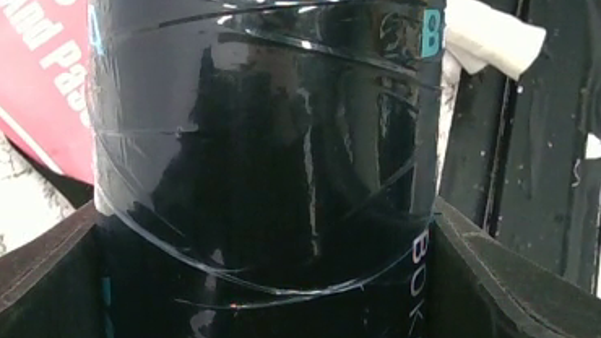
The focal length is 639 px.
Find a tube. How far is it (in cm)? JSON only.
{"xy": [264, 109], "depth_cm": 9.4}
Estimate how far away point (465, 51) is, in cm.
35.1
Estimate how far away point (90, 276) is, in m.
0.12
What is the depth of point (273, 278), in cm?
9.9
